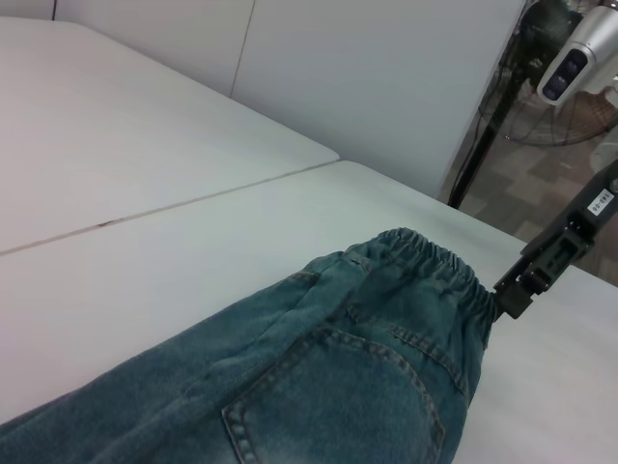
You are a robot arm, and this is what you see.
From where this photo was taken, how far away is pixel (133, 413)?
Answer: 27.6 centimetres
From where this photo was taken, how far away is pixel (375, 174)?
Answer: 83.7 centimetres
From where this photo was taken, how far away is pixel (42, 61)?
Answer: 82.6 centimetres
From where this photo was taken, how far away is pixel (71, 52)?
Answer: 91.0 centimetres
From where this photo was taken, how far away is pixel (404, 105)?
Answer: 86.4 centimetres
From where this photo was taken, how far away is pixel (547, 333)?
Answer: 55.9 centimetres
